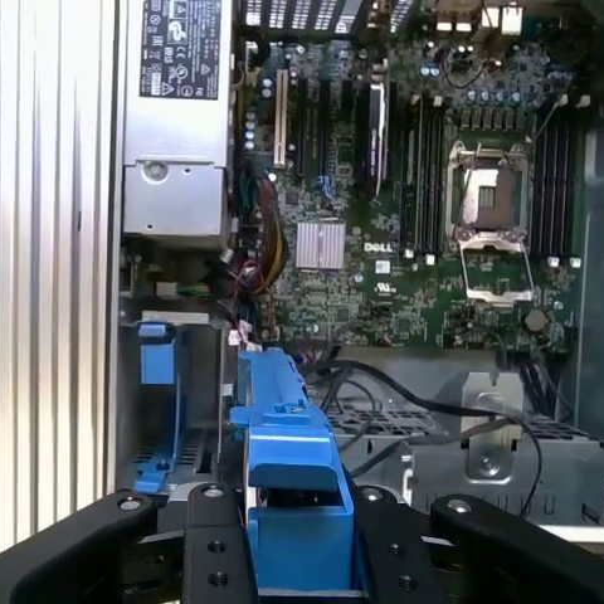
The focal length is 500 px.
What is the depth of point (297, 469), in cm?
10.9
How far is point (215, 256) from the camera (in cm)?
45.3
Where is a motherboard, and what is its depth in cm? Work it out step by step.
Position in the image: (420, 157)
Opposite edges: (405, 346), (414, 39)
Apparent size = sqrt((414 - 405)**2 + (346 - 39)**2) = 307 px
True size ~ 29.0 cm
Distance = focal length * true size / apparent size = 500 * 29.0 / 307 = 47.2 cm
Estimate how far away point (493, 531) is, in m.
0.100
